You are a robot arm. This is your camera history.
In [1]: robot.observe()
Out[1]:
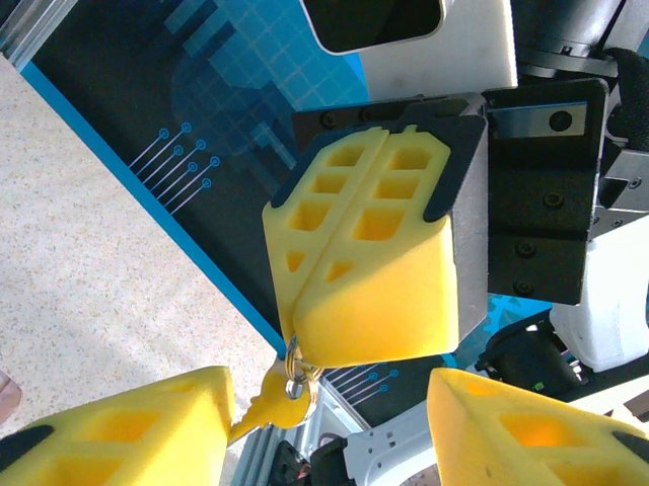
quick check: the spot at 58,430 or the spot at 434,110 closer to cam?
the spot at 58,430

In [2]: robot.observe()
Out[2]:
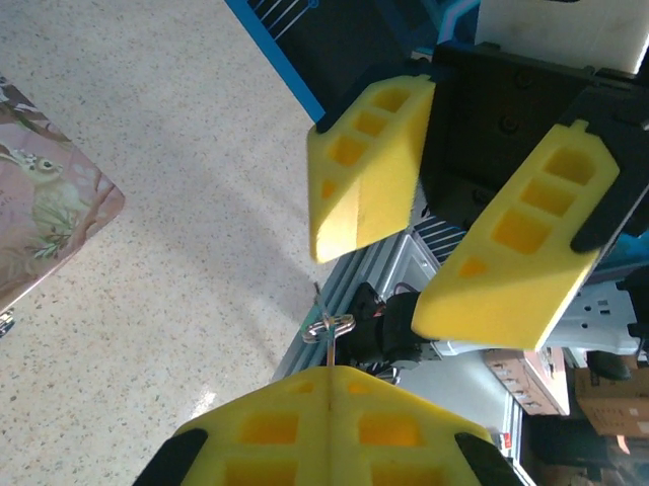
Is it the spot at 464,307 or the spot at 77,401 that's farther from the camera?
the spot at 77,401

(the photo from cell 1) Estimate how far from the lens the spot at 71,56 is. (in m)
0.659 m

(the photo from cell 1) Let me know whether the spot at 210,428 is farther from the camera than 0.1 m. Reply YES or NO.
NO

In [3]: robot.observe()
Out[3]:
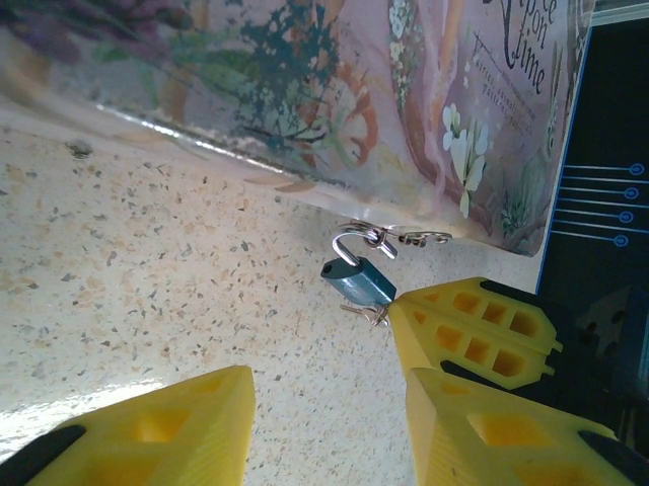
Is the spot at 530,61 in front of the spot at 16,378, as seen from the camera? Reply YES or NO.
NO

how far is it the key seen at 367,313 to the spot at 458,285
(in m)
0.043 m

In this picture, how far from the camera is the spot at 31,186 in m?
0.109 m

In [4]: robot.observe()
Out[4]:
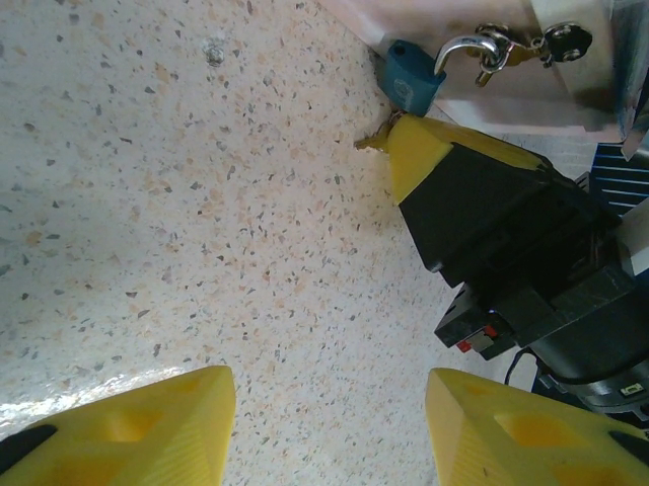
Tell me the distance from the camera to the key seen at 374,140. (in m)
0.183 m

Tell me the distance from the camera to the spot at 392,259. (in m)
0.221 m

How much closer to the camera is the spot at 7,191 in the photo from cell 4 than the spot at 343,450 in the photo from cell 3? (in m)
0.171 m

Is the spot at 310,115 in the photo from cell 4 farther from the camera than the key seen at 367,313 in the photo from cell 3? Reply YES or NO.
NO

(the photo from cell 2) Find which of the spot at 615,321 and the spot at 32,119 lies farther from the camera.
the spot at 615,321

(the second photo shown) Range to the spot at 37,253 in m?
0.263 m

